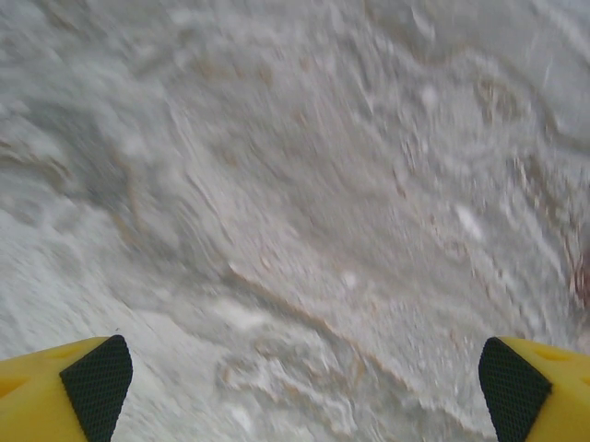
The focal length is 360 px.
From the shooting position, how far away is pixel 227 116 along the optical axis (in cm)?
26.4

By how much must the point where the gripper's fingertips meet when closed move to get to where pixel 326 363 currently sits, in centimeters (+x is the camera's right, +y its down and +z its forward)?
(1.7, 6.3, 15.6)

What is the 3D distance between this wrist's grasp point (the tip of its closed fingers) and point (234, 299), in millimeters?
157

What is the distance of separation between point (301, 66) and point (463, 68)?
5.84 inches

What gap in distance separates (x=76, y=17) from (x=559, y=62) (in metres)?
0.42

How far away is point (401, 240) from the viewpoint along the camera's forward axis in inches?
10.93

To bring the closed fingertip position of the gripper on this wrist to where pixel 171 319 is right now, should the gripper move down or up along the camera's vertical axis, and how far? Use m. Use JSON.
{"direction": "down", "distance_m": 0.028}

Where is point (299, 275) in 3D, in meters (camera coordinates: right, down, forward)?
(0.000, 0.038, 0.255)

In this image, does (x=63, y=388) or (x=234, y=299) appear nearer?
(x=63, y=388)

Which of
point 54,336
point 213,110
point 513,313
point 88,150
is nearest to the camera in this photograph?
point 54,336

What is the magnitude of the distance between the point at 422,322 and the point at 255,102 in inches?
8.15

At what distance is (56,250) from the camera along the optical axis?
0.22 meters

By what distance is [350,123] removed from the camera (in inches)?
11.23

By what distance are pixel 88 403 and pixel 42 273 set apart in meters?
0.18

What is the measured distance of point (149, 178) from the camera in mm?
244

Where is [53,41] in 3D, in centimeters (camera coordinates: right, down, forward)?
(-17.0, -12.4, 24.6)

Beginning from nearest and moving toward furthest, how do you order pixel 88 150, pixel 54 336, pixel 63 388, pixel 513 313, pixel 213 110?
pixel 63 388
pixel 54 336
pixel 88 150
pixel 213 110
pixel 513 313

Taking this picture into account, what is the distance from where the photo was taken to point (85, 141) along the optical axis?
23.9cm

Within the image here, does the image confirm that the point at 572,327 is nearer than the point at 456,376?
No

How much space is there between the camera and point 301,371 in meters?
0.24

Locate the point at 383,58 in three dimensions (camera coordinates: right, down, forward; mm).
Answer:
(70, -137, 303)

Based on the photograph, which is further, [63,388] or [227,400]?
[227,400]

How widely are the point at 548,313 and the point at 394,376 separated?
0.15 metres

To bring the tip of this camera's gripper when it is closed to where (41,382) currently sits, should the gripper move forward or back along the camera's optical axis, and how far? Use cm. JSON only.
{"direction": "back", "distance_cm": 2.6}

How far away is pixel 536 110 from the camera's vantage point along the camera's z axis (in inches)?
12.98

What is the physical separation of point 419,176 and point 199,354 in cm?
21.1

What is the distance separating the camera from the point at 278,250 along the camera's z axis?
0.26m
